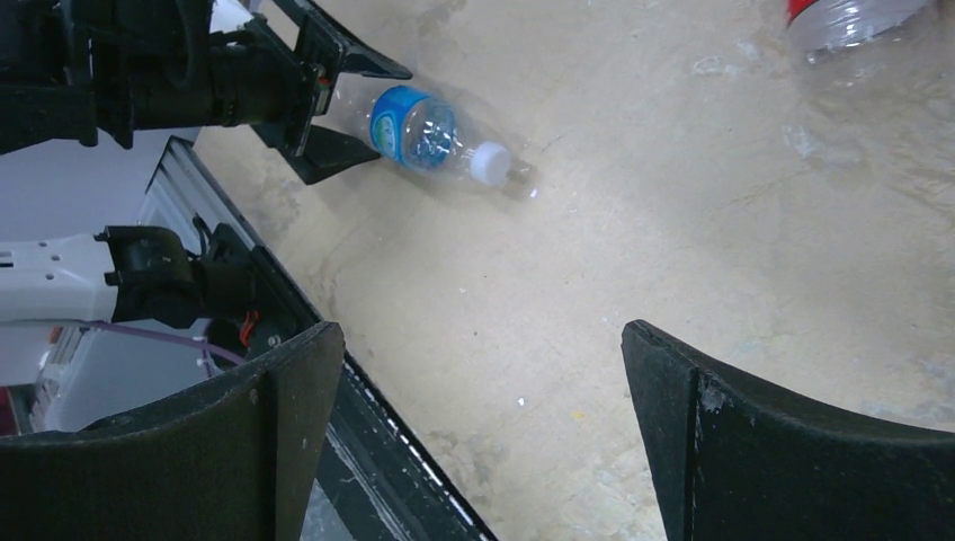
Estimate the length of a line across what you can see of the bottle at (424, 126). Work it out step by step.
Physical size ≈ 6.2 cm
Opposite edges: (407, 167), (437, 97)
Size in pixels = √((437 − 407)² + (167 − 97)²) = 76 px
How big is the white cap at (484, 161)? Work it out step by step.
Physical size ≈ 3.3 cm
Opposite edges: (471, 157), (509, 169)
Size in pixels = √((509 − 471)² + (169 − 157)²) = 40 px
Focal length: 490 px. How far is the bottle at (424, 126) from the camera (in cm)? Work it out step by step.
Depth = focal length × physical size ÷ size in pixels = 490 × 6.2 ÷ 76 = 40.0 cm
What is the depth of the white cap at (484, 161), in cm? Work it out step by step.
Depth = focal length × physical size ÷ size in pixels = 490 × 3.3 ÷ 40 = 40.4 cm
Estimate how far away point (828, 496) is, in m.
0.061
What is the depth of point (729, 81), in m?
0.323
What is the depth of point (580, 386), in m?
0.358
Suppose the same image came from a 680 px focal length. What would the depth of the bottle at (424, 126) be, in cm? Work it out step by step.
Depth = focal length × physical size ÷ size in pixels = 680 × 6.2 ÷ 76 = 55.5 cm
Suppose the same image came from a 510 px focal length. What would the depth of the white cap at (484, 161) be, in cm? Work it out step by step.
Depth = focal length × physical size ÷ size in pixels = 510 × 3.3 ÷ 40 = 42.1 cm
